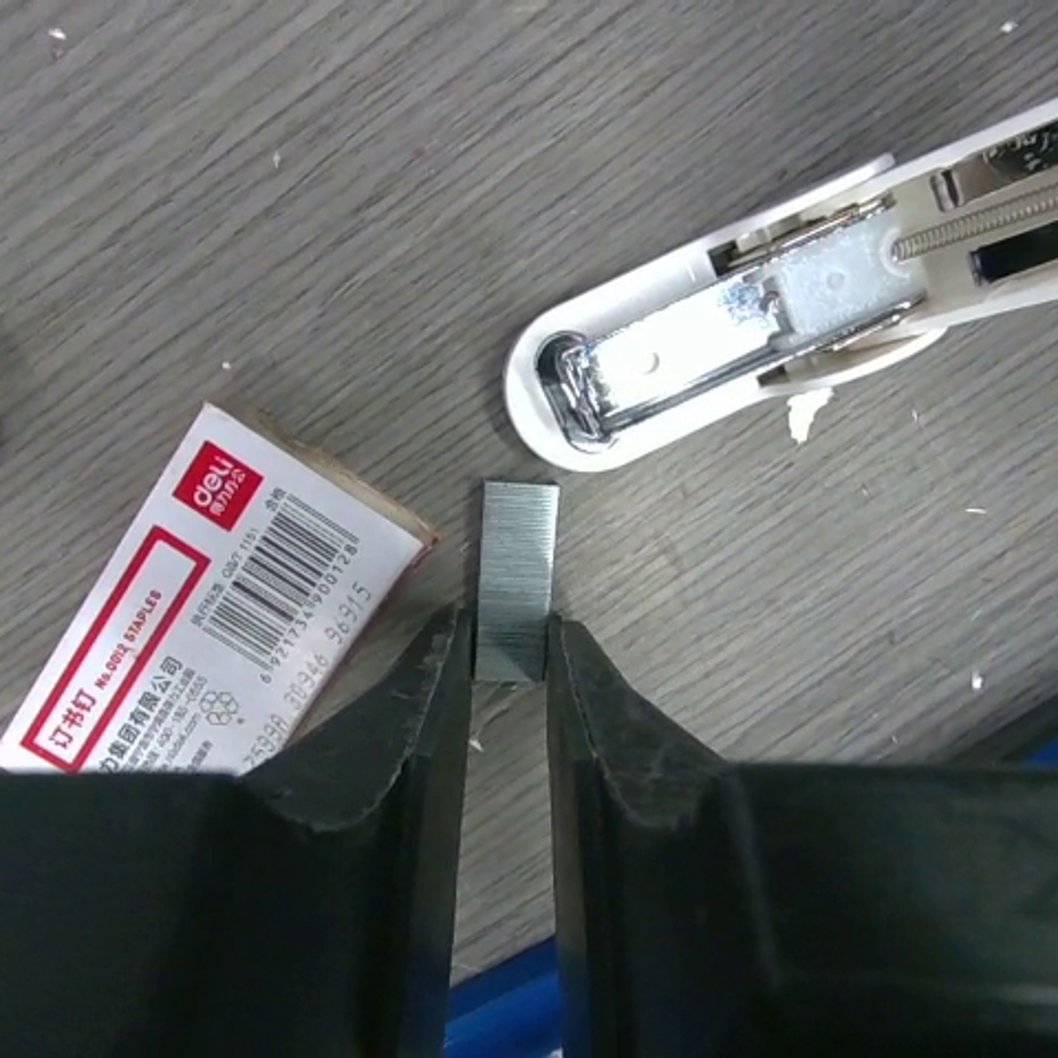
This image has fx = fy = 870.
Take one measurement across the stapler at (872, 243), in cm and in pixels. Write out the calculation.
True size: about 2.6 cm
Edge pixels: (846, 175), (915, 354)
Size in the image = sqrt((915 - 846)^2 + (354 - 175)^2) = 192 px
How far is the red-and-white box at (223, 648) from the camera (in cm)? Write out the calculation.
True size: about 3.7 cm
Edge pixels: (103, 575), (311, 702)
Size in the image = sqrt((311 - 103)^2 + (702 - 575)^2) = 244 px
Depth = focal length * true size / size in the image = 870 * 3.7 / 244 = 13.2 cm
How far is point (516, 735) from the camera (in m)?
0.157
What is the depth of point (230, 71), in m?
0.130
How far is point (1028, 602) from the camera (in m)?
0.160
